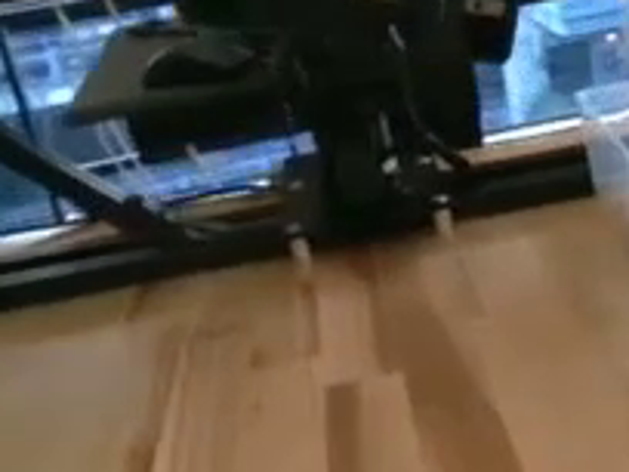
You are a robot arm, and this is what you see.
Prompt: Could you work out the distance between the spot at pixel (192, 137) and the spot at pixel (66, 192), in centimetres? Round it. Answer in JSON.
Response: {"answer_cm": 40}

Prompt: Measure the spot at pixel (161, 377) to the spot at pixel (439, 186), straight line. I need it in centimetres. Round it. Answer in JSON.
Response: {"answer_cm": 26}

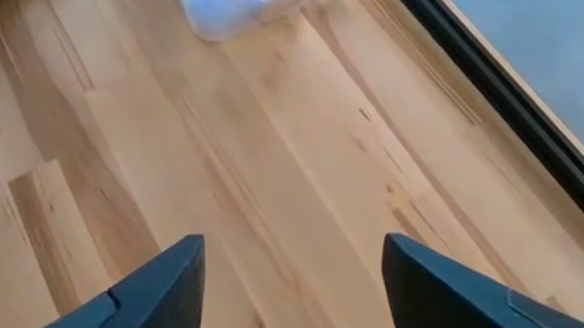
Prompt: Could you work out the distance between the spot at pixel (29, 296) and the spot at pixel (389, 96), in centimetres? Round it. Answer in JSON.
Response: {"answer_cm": 35}

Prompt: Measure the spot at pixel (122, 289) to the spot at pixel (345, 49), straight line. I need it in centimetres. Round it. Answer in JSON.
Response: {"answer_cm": 40}

